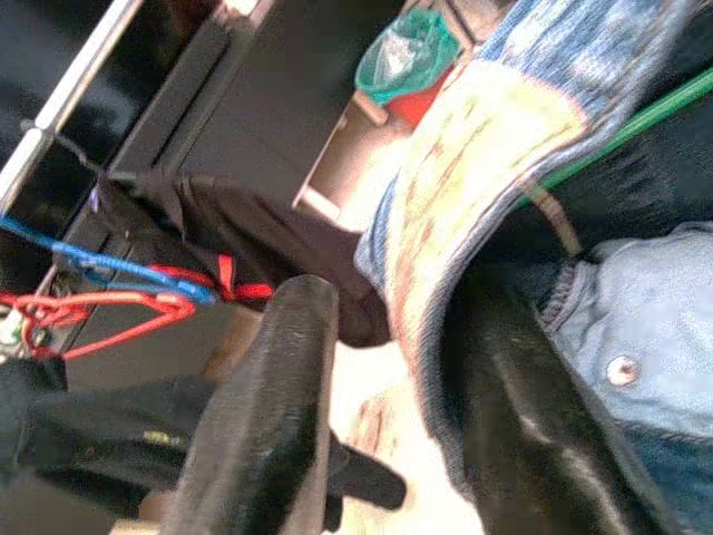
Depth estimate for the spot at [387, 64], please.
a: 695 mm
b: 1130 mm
b
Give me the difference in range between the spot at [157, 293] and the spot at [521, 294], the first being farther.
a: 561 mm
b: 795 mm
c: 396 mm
c
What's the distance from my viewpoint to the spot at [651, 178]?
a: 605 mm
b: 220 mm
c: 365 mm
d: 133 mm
d
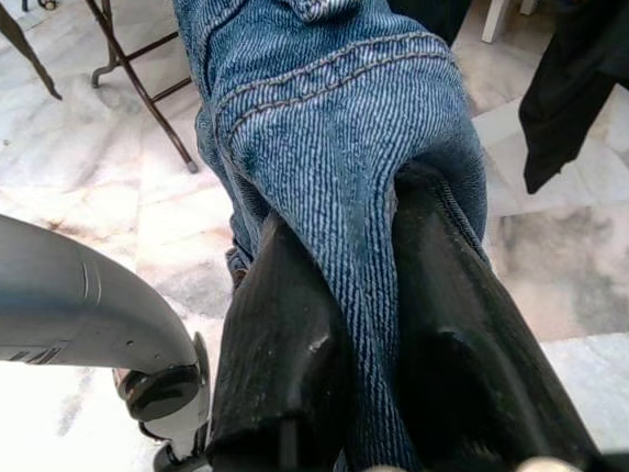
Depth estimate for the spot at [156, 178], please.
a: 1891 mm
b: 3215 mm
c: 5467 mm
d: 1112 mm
d
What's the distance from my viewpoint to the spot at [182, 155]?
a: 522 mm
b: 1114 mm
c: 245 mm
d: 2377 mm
b
